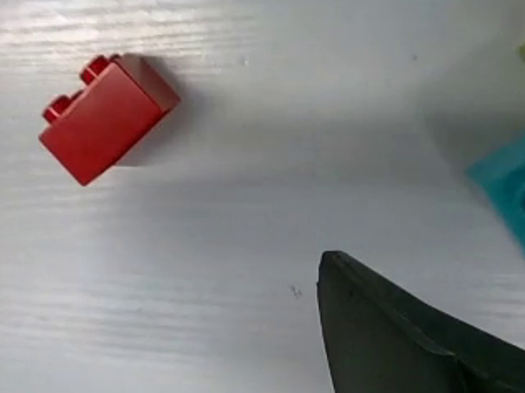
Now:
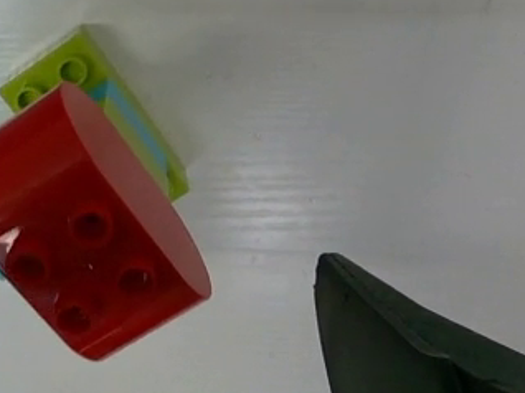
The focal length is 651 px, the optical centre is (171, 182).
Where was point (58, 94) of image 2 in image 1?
moved
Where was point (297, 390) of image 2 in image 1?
out of view
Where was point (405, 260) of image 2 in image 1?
out of view
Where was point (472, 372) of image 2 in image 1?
on the gripper
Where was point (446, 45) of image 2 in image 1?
out of view
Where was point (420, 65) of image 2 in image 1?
out of view
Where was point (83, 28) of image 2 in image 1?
out of view
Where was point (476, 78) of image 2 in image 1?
out of view
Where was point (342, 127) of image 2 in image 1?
out of view
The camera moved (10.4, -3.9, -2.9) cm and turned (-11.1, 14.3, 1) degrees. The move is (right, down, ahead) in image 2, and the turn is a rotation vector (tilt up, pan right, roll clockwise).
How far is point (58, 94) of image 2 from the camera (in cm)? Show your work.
Same point in image 1: it moved, so can't triangulate
Depth by eye ≈ 13.7 cm
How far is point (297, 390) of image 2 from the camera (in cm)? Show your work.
Same point in image 1: out of view, so can't triangulate
Depth by eye ≈ 28.0 cm
